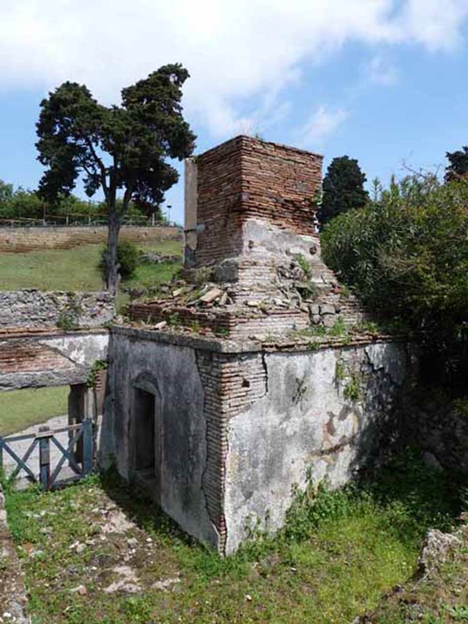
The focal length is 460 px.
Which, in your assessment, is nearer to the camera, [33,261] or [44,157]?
[44,157]

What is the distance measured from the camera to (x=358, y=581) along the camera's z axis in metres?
5.55

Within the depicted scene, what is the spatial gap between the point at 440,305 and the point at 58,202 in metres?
23.2

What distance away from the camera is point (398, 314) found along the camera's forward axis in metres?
8.80

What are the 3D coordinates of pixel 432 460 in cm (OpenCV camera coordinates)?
(341, 256, 790)

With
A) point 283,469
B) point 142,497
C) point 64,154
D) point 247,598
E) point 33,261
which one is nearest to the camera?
point 247,598

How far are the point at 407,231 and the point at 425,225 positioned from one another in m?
0.45

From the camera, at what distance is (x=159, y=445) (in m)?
7.46

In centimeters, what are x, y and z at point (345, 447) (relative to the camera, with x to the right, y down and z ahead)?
(181, 220, 745)

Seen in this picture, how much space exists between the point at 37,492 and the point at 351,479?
5.49 metres

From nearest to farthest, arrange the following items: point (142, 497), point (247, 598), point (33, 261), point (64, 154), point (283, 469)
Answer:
point (247, 598), point (283, 469), point (142, 497), point (64, 154), point (33, 261)

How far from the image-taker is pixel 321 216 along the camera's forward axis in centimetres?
3247

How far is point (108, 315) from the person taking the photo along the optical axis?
9414 mm

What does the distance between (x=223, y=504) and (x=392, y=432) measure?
3698 mm

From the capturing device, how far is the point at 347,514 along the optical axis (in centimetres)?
701

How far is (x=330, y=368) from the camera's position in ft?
23.6

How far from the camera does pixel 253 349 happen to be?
616cm

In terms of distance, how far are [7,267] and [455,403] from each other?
27.8 metres

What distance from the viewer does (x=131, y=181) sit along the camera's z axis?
25547 millimetres

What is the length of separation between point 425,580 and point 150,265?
29.9 m

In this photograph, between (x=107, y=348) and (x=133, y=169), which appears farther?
(x=133, y=169)

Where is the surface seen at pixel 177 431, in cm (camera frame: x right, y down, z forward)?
(-85, 181, 696)

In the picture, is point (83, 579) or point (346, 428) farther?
point (346, 428)
